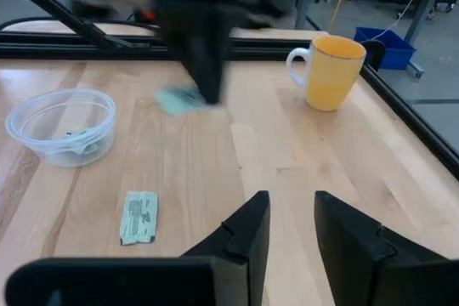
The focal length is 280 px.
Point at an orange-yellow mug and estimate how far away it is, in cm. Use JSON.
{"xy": [333, 56], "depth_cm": 38.7}
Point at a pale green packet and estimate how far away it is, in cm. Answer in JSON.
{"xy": [140, 205], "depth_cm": 28.7}
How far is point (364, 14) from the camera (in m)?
3.290
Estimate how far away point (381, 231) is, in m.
0.071
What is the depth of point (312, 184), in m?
0.341
